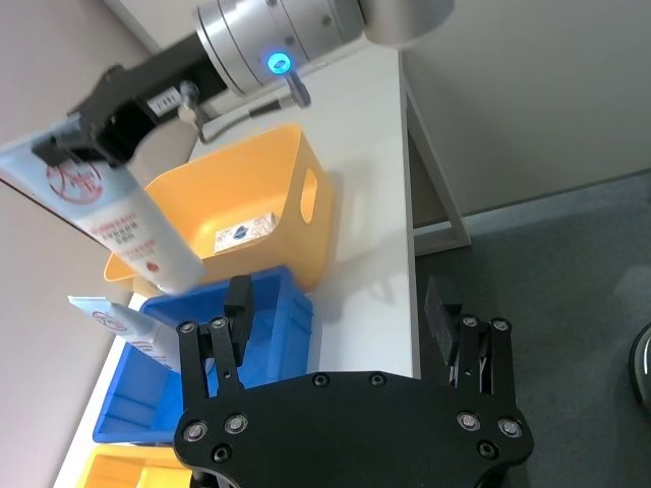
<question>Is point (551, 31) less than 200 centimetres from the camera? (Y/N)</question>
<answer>Y</answer>
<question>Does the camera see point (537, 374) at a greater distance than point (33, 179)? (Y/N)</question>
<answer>Y</answer>
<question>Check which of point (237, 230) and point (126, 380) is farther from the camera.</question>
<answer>point (237, 230)</answer>
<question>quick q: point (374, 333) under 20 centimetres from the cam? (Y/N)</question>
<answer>N</answer>
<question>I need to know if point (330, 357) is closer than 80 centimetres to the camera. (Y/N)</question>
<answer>Y</answer>
